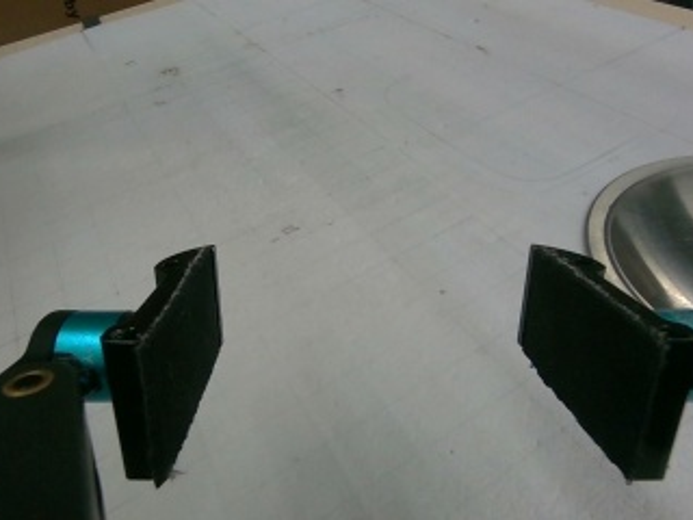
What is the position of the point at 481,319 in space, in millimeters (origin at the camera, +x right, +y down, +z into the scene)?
(55, 24, 194)

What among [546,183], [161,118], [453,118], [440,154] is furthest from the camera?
[161,118]

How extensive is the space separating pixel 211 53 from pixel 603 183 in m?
0.33

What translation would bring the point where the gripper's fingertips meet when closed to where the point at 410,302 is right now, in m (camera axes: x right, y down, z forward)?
(0.024, 0.012, 0.090)

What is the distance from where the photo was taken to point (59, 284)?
0.23 meters

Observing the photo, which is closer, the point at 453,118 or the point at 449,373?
the point at 449,373

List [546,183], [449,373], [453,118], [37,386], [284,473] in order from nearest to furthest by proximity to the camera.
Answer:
[37,386] < [284,473] < [449,373] < [546,183] < [453,118]

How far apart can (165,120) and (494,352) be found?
27.6cm

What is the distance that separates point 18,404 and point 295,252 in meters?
0.17

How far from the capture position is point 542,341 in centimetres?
9.8

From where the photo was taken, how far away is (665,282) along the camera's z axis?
0.20 m

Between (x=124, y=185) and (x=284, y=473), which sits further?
(x=124, y=185)

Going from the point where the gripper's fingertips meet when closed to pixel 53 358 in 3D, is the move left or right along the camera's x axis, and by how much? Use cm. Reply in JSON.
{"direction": "left", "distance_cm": 4.9}

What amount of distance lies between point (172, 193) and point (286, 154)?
2.86 inches

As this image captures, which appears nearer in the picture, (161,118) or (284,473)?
(284,473)

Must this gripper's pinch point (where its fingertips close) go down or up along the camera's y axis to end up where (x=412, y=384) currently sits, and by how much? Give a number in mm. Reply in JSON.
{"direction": "down", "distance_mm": 40}

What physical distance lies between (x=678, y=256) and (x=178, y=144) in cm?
28.3

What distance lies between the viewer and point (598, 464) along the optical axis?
0.500ft

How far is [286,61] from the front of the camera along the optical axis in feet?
1.25

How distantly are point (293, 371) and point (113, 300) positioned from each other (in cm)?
9.9

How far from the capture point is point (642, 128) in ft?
0.91

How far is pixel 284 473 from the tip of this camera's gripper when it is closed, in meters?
0.08

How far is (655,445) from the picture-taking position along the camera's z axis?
71mm

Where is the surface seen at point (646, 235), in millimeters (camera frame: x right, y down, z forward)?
(132, -11, 214)

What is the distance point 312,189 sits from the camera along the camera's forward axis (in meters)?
0.26

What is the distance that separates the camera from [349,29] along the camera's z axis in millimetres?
416

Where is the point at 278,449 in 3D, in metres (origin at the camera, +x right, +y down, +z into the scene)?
(-0.024, 0.066, 0.163)
